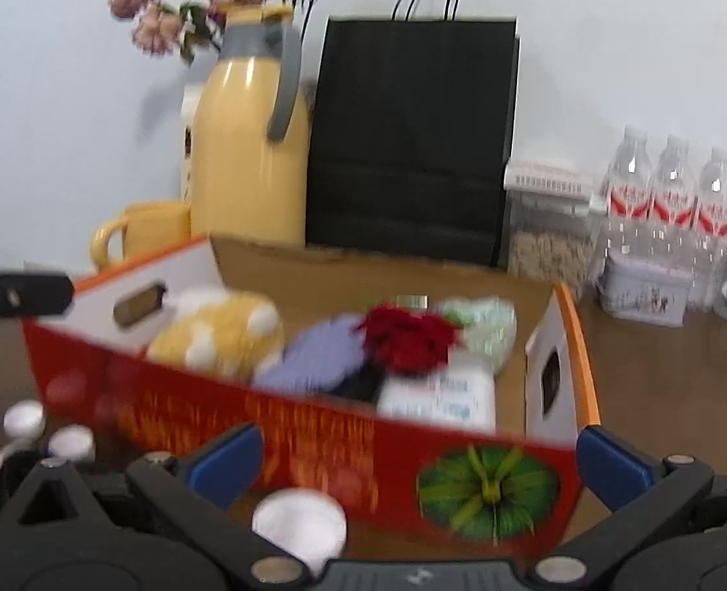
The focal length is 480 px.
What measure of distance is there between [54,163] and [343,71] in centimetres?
83.1

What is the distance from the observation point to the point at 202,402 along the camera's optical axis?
0.208 meters

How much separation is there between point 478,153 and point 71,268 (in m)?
0.994

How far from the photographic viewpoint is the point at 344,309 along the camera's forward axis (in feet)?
1.392

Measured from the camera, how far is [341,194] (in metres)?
0.611

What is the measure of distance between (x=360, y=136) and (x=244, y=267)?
9.71 inches

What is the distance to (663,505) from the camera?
0.064 metres

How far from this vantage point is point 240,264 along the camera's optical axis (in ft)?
1.455

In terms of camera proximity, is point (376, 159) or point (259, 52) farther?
point (376, 159)

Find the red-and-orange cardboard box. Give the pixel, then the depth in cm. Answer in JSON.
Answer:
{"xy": [317, 430], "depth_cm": 19.2}

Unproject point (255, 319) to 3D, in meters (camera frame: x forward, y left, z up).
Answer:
(0.304, 0.069, -0.015)

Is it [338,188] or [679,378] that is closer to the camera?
[679,378]

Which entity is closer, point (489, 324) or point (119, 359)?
point (119, 359)

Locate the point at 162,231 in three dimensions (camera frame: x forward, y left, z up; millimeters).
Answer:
(530, 236, 76)

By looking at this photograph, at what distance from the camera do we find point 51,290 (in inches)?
6.82

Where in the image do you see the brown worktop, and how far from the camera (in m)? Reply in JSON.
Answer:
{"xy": [713, 365], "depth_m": 0.378}

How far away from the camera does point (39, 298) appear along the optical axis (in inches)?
6.61

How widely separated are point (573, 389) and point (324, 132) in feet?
1.594

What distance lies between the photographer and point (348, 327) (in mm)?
316
